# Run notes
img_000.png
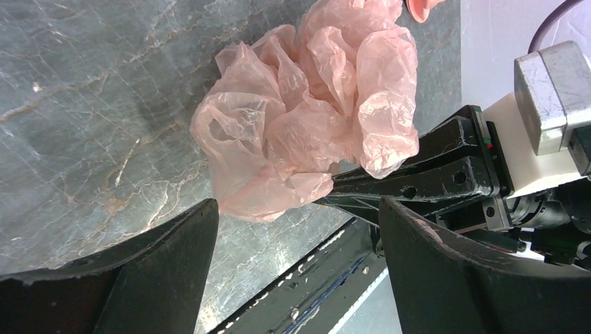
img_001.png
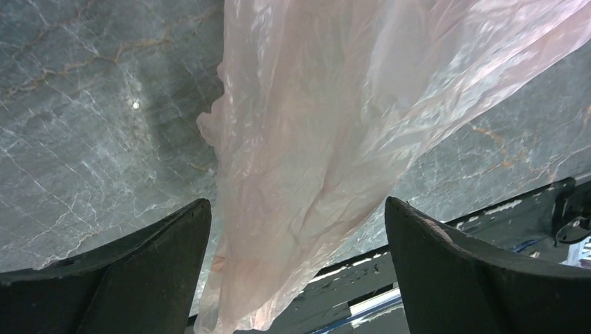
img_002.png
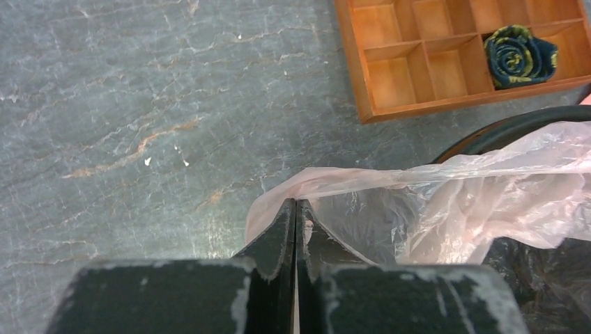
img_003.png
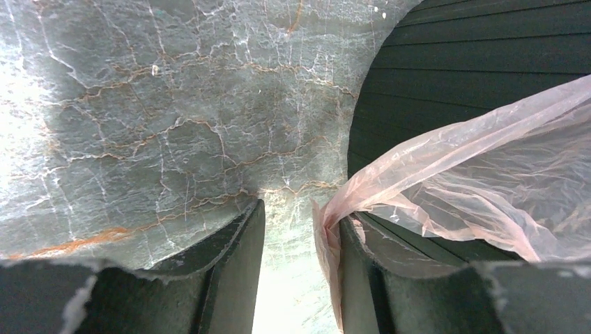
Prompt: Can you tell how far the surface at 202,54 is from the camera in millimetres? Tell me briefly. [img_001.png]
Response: Somewhere near 175 millimeters.

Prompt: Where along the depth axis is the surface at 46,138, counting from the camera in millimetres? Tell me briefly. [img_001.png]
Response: Looks like 164 millimeters.

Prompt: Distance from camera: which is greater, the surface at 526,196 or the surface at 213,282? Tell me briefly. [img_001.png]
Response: The surface at 526,196 sits farther back.

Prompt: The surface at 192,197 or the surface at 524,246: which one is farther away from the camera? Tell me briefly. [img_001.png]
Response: The more distant is the surface at 524,246.

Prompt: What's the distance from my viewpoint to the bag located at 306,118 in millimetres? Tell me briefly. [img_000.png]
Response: Maybe 169 millimeters.

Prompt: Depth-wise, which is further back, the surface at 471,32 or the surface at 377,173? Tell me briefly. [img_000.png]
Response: The farther one is the surface at 471,32.

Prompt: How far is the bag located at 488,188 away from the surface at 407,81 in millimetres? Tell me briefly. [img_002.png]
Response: 302 millimeters or so.

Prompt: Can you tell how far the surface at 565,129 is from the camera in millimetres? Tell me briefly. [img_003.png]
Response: The camera is 104 millimeters from the surface at 565,129.

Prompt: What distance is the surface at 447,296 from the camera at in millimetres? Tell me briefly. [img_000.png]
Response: Close to 80 millimeters.

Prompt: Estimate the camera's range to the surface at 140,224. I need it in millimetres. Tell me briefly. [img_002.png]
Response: It's roughly 368 millimeters from the lens.

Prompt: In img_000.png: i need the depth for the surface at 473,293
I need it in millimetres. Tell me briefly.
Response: It's roughly 68 millimeters from the lens.

